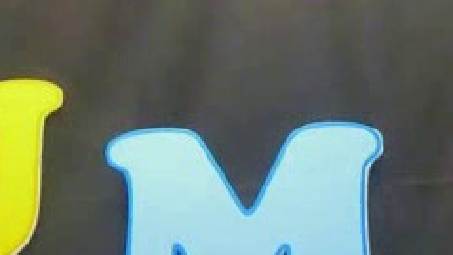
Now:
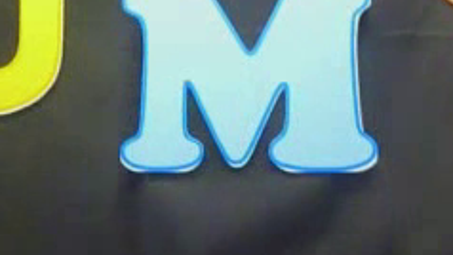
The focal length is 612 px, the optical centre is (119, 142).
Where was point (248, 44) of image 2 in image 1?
[245, 202]
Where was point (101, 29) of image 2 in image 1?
[83, 182]
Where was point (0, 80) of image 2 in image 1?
out of view
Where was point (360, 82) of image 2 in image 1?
[370, 240]
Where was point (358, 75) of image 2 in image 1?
[368, 232]
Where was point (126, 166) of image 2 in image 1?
out of view
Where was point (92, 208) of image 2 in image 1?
out of view
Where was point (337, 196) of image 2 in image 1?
out of view
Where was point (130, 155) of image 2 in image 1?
out of view
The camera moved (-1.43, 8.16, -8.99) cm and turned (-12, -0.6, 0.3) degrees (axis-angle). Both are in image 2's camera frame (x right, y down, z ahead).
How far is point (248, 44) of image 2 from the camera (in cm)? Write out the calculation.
In image 1: (245, 202)
Lens distortion: too large to triangulate
Depth ≈ 91.4 cm
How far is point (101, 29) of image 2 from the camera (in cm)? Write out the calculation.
In image 1: (83, 182)
Lens distortion: too large to triangulate
Depth ≈ 96.7 cm
